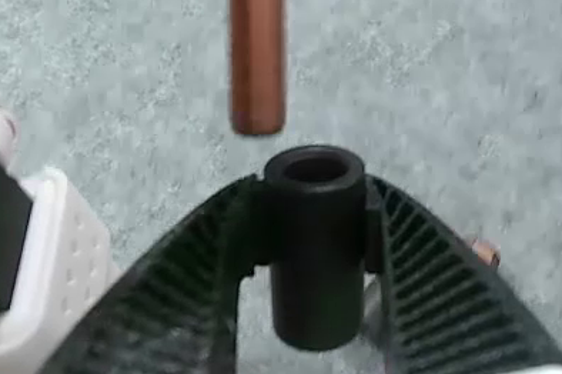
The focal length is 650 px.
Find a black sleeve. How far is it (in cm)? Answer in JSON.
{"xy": [315, 249], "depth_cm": 12.4}
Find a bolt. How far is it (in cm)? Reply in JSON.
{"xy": [256, 10], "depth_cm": 10.5}
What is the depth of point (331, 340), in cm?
13.4
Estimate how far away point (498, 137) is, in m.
0.272
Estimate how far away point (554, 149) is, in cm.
26.3
